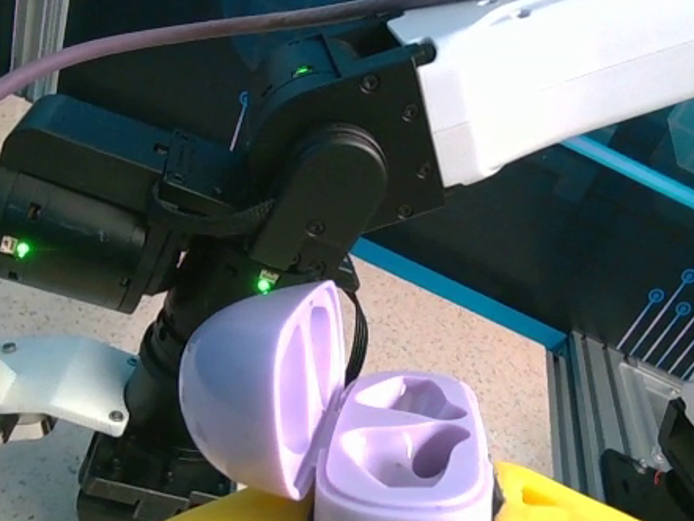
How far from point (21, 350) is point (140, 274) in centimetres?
9.6

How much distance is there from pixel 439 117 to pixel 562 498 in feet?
0.514

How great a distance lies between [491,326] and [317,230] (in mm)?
507

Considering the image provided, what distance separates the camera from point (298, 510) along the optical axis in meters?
0.075

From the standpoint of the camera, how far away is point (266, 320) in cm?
7.4

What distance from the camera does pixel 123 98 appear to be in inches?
30.72

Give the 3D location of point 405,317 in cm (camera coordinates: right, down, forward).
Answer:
(6.1, 5.9, 63.4)

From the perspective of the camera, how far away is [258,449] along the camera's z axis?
68 millimetres

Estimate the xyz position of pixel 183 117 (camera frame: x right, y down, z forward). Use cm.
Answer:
(-19.9, -17.5, 77.0)

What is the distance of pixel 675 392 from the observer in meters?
0.701

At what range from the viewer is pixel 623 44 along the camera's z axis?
0.213 m

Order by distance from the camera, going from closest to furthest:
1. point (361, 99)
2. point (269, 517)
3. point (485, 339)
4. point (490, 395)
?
point (269, 517), point (361, 99), point (490, 395), point (485, 339)

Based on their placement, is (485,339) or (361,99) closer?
(361,99)

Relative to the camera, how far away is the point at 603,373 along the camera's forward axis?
2.230 ft

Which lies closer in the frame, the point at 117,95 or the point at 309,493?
the point at 309,493

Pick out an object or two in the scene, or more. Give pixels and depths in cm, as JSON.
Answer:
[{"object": "open lavender charging case", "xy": [402, 510], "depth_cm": 6.0}]

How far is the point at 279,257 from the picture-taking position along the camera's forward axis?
0.728 ft

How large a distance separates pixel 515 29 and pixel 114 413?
0.225 m
